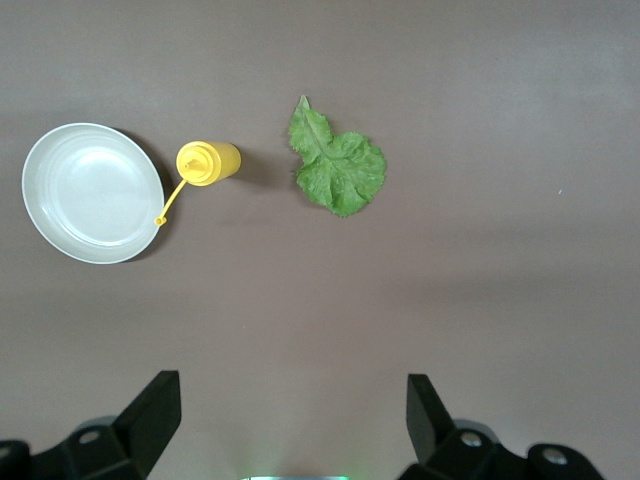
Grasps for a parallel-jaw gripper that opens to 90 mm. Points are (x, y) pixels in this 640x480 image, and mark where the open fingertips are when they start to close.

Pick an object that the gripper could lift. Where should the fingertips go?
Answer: [[173, 155], [231, 177]]

